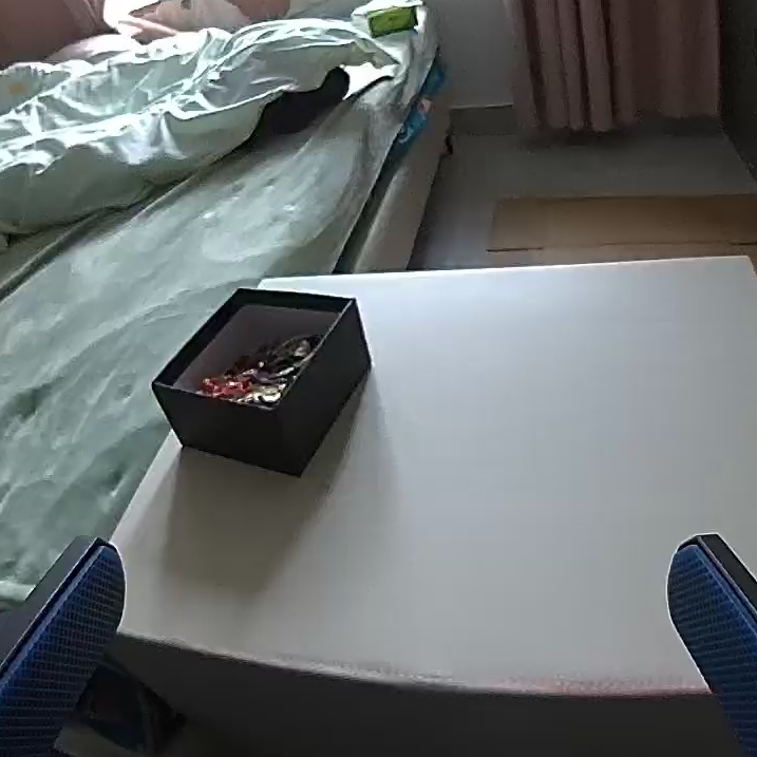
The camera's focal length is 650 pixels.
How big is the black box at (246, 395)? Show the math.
Actual size ≈ 13.2 cm
Opposite edges: (210, 452), (313, 294)
Size in pixels = √((313 - 210)² + (452 - 294)²) = 189 px
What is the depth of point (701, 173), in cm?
150.3
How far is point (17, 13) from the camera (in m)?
1.757
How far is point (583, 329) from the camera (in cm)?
45.6
